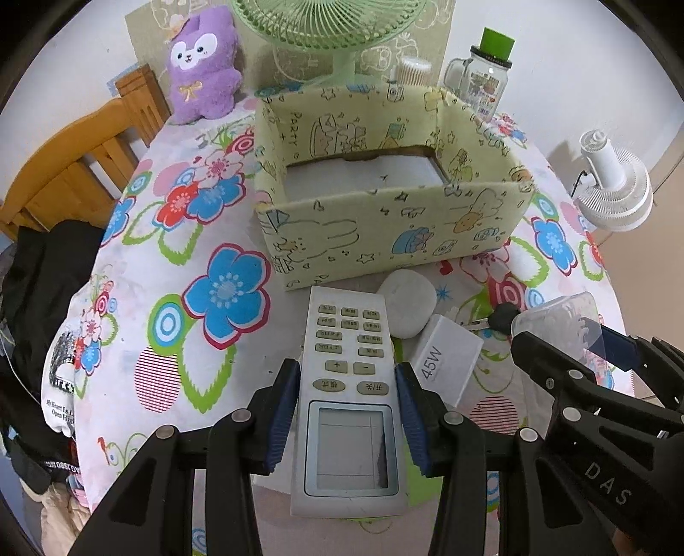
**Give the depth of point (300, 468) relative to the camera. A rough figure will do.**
about 8 centimetres

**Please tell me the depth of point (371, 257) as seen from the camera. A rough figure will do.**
about 19 centimetres

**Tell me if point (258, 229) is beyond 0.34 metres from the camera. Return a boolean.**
false

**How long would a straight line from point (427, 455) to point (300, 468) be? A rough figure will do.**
about 5 centimetres

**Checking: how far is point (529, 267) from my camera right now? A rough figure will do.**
about 23 centimetres

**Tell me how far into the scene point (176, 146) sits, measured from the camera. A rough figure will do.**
about 30 centimetres

